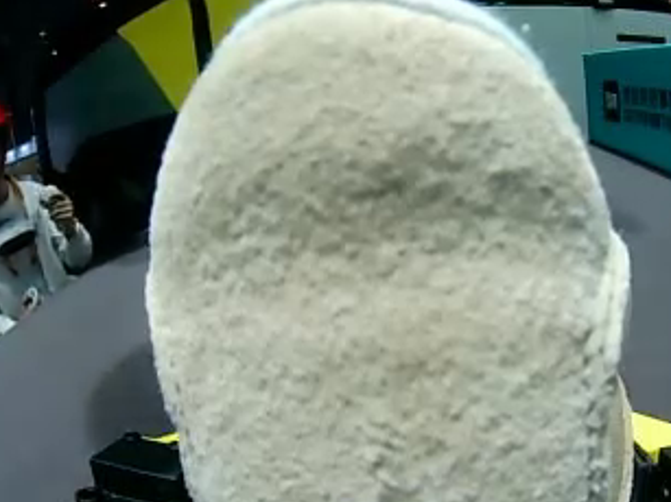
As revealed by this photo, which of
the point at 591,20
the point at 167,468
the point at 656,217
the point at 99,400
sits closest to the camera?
the point at 167,468

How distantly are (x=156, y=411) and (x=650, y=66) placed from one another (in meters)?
0.53

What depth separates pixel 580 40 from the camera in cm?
212.4

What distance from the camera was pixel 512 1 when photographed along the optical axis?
2.17m

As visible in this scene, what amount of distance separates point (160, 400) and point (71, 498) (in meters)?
0.07

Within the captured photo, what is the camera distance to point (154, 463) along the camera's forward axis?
80 millimetres

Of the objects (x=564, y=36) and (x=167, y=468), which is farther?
(x=564, y=36)

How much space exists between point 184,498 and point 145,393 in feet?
0.51

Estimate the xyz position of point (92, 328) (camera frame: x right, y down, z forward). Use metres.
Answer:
(-0.180, 0.055, 0.303)

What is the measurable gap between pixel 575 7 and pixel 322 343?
9.048 feet

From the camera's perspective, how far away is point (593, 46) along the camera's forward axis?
6.952 feet

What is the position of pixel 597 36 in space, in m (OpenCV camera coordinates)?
(1.413, -1.232, 2.089)

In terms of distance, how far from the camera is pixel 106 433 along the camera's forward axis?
18.3cm

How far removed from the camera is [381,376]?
4.8cm

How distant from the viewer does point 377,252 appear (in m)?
0.05

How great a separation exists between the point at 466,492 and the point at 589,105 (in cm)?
69.6

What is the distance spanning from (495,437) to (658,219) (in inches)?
13.09

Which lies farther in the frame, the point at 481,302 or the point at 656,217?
the point at 656,217

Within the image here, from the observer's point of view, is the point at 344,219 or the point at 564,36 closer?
the point at 344,219

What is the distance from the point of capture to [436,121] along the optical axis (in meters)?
0.05

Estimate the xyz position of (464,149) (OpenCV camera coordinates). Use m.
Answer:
(0.014, -0.011, 0.048)

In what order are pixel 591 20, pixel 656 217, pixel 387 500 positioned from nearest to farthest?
1. pixel 387 500
2. pixel 656 217
3. pixel 591 20

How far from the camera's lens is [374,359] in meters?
0.05
